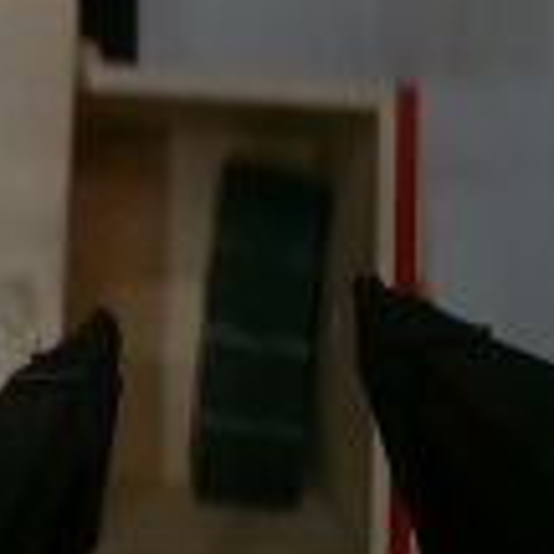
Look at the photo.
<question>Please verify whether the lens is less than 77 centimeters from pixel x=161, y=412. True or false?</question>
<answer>True.</answer>
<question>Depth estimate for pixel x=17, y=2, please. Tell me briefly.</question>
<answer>Estimated at 22.8 centimeters.</answer>
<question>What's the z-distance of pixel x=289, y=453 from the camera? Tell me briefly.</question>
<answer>31.0 centimeters or so.</answer>
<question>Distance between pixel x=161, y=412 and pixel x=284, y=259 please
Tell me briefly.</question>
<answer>Approximately 7.8 centimeters.</answer>
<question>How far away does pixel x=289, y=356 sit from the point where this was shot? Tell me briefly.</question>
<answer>31.0 centimeters, roughly.</answer>
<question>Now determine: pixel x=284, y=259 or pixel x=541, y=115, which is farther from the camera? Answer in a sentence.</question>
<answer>Pixel x=541, y=115 is the farther one.</answer>
